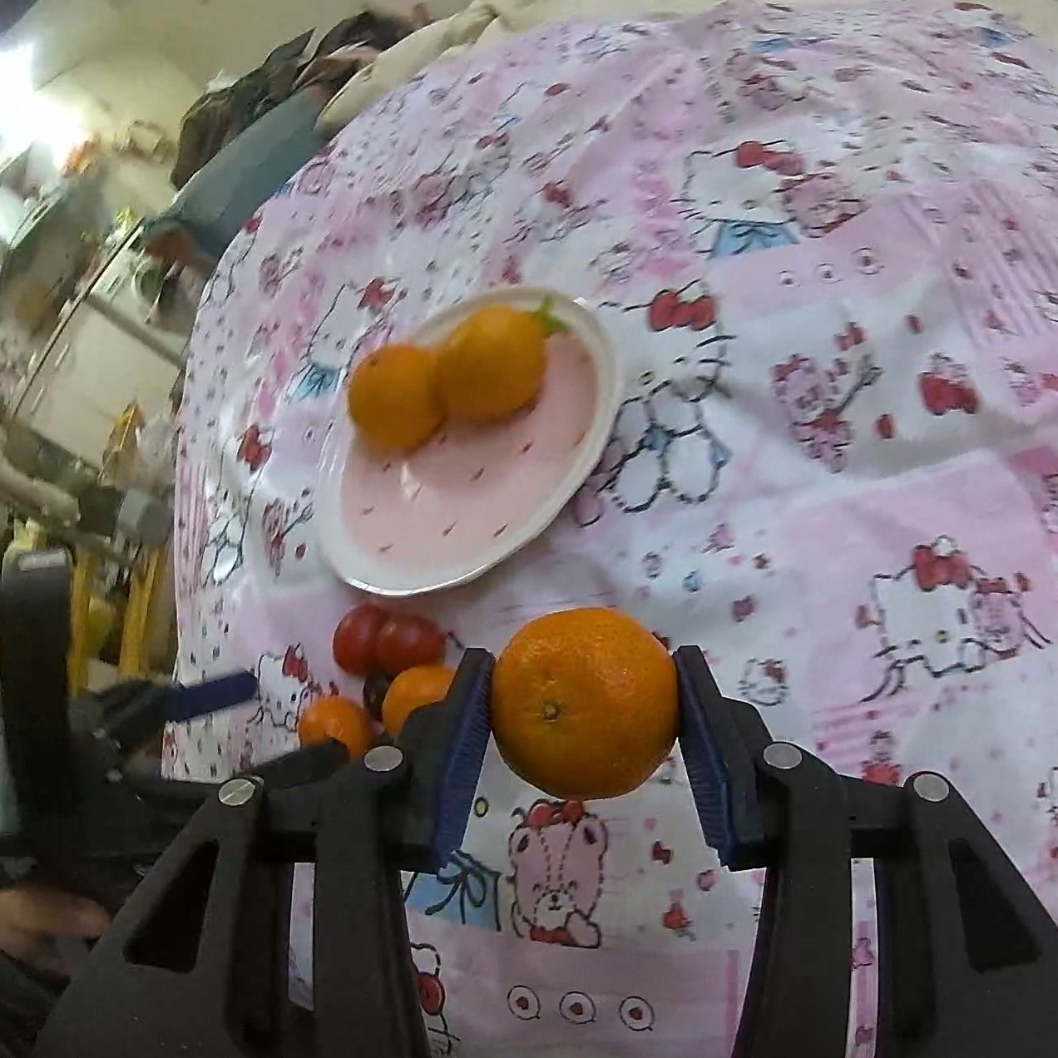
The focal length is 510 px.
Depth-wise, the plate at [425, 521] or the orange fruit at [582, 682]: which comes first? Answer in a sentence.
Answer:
Of the plate at [425, 521] and the orange fruit at [582, 682], the lower depth value goes to the orange fruit.
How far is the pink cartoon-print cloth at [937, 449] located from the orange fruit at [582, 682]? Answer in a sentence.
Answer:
From the pink cartoon-print cloth at [937, 449] to the orange fruit at [582, 682] it is 17.5 centimetres.
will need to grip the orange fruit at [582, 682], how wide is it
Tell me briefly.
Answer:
The orange fruit at [582, 682] is approximately 4.0 centimetres in width.
